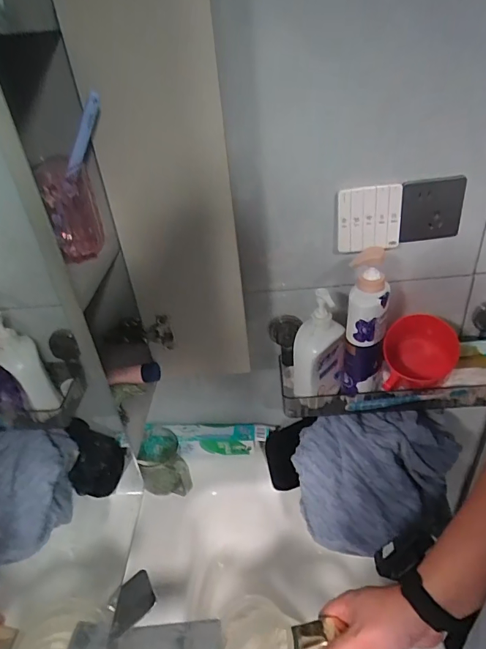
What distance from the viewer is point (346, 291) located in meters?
0.66

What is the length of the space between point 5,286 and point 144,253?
0.950 feet

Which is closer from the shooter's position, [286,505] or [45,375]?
[45,375]

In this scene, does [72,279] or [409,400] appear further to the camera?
[409,400]

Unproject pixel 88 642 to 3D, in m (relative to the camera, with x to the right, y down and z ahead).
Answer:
(-0.175, 0.360, 0.478)

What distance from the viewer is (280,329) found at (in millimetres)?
679

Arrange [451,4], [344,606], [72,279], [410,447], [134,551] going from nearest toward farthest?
[451,4] < [344,606] < [72,279] < [410,447] < [134,551]

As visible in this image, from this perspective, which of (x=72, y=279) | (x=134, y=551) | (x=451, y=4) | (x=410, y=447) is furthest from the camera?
(x=134, y=551)

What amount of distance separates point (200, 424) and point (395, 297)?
1.411ft

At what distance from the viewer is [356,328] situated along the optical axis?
58.6 cm

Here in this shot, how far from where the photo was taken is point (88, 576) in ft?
2.55

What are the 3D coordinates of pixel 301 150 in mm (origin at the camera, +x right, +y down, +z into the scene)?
(89, -264, 641)

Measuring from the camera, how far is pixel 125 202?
1.883 feet

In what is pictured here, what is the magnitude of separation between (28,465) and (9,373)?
6.19 inches

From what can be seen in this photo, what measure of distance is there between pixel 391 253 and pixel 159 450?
1.757 ft

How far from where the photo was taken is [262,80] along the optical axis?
471 mm

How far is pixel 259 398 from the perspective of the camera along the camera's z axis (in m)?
0.81

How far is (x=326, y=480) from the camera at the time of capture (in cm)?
62.6

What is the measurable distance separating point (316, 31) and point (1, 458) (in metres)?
0.73

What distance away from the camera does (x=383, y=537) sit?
1.955 ft

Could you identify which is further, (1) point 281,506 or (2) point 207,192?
(1) point 281,506

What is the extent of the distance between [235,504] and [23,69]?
71.3 cm

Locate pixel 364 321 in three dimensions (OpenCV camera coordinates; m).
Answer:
(0.166, -0.003, 0.576)
